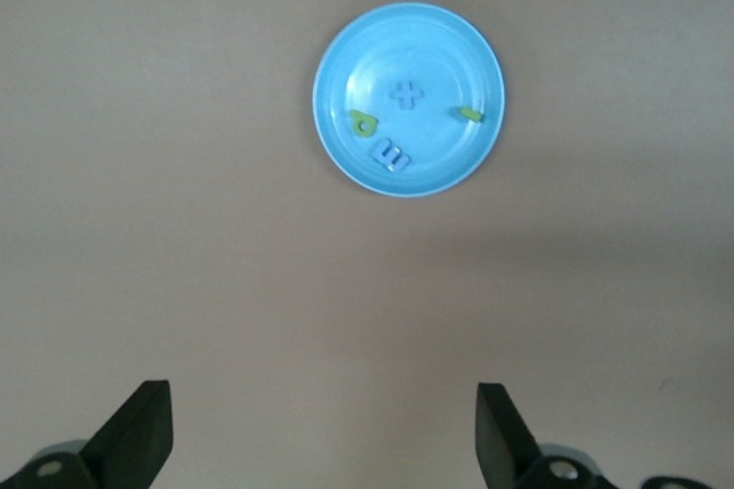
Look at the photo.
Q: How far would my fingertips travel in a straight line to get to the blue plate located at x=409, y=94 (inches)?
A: 17 inches.
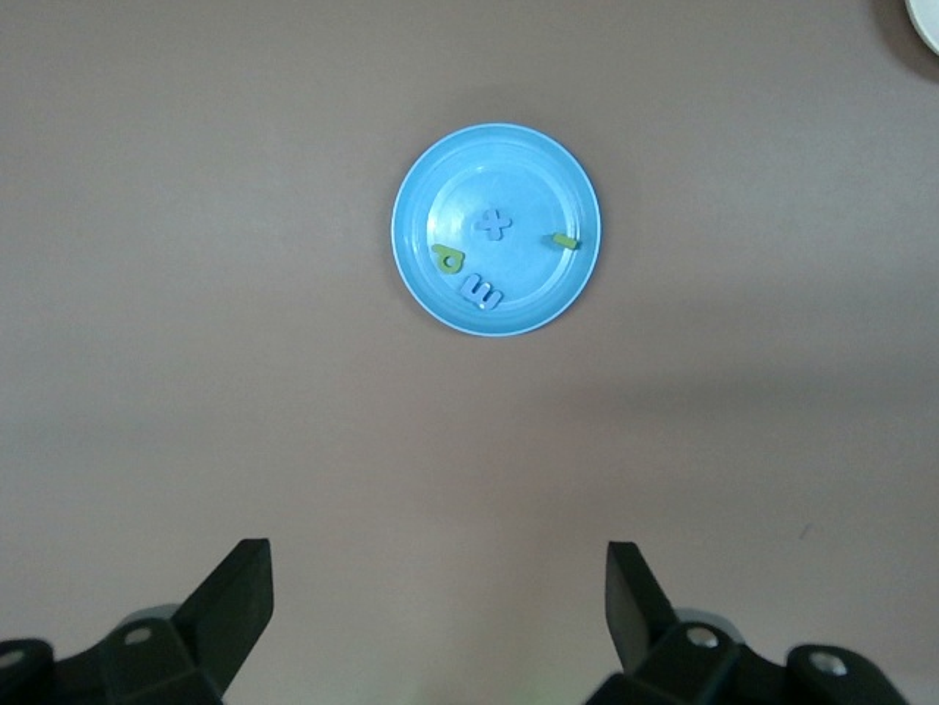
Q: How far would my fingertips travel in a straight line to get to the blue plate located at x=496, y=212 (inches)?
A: 18 inches.
